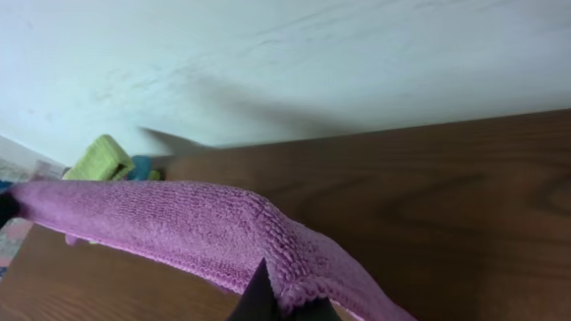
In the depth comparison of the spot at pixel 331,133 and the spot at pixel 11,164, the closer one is the spot at pixel 331,133.
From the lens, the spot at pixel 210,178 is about 53.3 cm away.
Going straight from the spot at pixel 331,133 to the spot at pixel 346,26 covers 18.2 cm.
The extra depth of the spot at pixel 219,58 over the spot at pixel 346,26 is 8.6 cm.
